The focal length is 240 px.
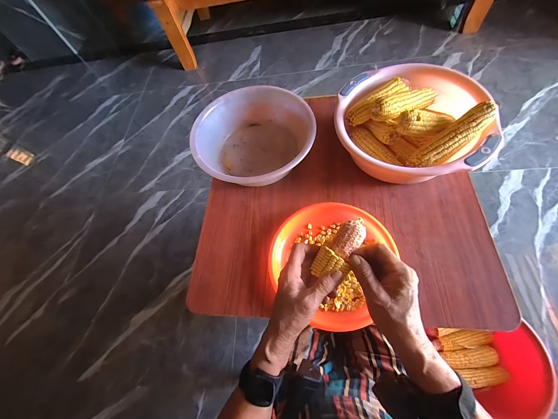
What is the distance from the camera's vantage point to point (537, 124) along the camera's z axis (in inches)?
45.31

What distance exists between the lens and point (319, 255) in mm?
316

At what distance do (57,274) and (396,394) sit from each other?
1.229m

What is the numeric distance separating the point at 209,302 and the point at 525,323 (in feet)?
2.879

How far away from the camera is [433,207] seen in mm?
486

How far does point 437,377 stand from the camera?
0.247 m

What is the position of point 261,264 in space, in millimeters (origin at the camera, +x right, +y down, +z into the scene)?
(-35, 111, 481)

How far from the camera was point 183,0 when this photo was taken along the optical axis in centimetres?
134.2

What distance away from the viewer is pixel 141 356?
2.682 ft

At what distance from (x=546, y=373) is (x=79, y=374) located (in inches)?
57.18

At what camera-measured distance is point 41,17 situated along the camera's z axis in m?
1.526

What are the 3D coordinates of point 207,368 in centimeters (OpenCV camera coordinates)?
(-23.9, 53.0, 78.6)

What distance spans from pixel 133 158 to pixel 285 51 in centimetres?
115.4

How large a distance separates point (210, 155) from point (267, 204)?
0.199 meters

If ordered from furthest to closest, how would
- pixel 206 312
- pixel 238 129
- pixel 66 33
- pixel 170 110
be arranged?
pixel 66 33, pixel 170 110, pixel 238 129, pixel 206 312

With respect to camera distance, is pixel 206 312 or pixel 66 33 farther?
pixel 66 33

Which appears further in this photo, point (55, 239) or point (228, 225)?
point (55, 239)

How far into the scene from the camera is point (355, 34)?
153.7 cm

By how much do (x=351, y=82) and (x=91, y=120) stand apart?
1.473 meters

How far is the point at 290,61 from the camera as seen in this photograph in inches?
58.63

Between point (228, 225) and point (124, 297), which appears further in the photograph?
point (124, 297)

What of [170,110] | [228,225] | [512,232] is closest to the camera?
[228,225]

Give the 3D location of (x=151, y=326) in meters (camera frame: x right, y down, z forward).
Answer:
(-0.461, 0.422, 0.856)
